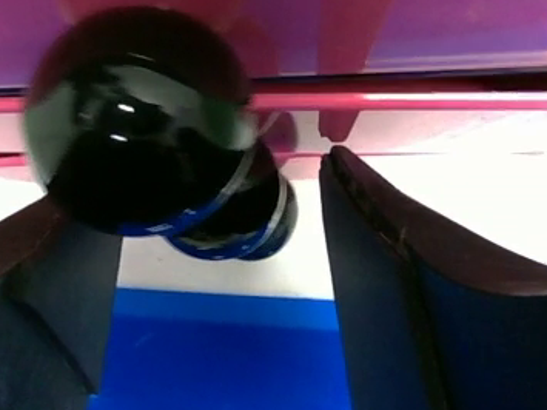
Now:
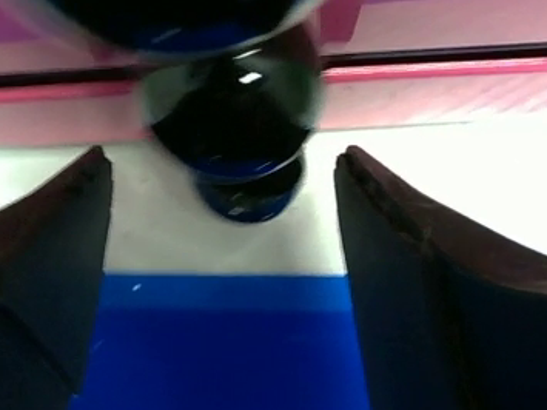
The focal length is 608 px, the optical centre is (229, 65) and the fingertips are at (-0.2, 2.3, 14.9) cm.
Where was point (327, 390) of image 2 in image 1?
[319, 393]
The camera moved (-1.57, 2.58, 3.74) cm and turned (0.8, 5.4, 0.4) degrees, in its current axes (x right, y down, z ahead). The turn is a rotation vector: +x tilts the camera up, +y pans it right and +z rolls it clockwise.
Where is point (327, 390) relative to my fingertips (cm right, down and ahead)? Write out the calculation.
Same point in image 1: (319, 393)
Lens distortion: small
With the camera's turn undone = (319, 393) rotated by (-0.8, -5.4, -0.4) degrees = (264, 400)
Shift in x = 264 − 327 = -63 px
Pixels from centre = 264 − 229 = 35 px
Depth = (focal length × move right − pixels from centre × move ahead) ÷ shift = (608 × (-1.57) − 35 × 3.74) ÷ (-63) = (-954.56 − 130.9) ÷ (-63) = -1085.46 ÷ (-63) = 17.2 cm
Right of the camera = (x − centre x) × depth ÷ focal length = (327 − 229) × 17.2 ÷ 608 = 2.8 cm
Down from the camera = (y − centre y) × depth ÷ focal length = (390 − 65) × 17.2 ÷ 608 = 9.2 cm
Offset = (right, down, depth) − fingertips = (2.8, 9.2, 17.2) − (-0.2, 2.3, 14.9) = (3.0, 6.9, 2.3) cm
Between the fingers? no
